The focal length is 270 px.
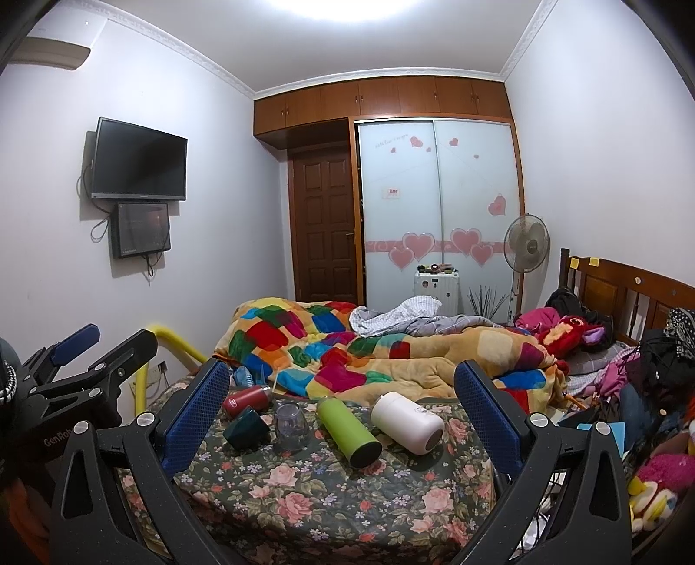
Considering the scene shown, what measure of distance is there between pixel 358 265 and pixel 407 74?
76.39 inches

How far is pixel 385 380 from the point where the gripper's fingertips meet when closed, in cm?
78.0

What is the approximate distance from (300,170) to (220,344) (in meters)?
2.503

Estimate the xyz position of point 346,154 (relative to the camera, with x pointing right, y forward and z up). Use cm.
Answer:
(8.4, 280.8, 152.3)

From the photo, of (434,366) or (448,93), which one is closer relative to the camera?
(434,366)

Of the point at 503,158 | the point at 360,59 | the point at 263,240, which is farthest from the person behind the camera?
the point at 263,240

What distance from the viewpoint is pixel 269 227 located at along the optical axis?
2.862 m

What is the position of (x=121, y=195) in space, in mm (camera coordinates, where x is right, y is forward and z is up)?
(-1123, 989, 476)

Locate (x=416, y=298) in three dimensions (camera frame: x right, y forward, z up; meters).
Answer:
(0.400, 1.347, -0.058)

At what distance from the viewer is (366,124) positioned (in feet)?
7.072

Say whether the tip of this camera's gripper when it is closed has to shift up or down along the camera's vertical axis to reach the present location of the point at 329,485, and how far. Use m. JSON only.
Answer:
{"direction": "down", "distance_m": 0.307}

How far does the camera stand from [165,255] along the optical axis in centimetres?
143.1

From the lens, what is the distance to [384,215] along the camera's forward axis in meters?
2.300

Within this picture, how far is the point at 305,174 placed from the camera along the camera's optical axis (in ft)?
9.763

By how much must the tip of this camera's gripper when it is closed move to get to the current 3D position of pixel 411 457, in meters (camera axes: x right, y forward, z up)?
(0.135, 0.289, -0.283)

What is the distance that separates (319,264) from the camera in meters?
3.148

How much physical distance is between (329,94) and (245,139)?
0.931 metres

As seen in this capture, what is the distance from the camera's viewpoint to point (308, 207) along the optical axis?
3.041 metres

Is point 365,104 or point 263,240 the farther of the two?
point 263,240

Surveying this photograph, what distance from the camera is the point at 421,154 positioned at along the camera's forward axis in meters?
2.098

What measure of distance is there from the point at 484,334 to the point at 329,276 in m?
2.429

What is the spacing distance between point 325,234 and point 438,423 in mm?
2795

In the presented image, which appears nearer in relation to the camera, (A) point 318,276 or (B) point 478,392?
(B) point 478,392

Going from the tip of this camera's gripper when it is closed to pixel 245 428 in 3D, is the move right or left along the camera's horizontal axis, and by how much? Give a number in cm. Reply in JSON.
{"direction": "left", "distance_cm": 18.7}

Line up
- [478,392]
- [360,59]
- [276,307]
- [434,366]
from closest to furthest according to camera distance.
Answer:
[478,392]
[434,366]
[276,307]
[360,59]

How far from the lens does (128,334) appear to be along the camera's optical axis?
112.5 cm

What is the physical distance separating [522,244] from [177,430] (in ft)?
6.672
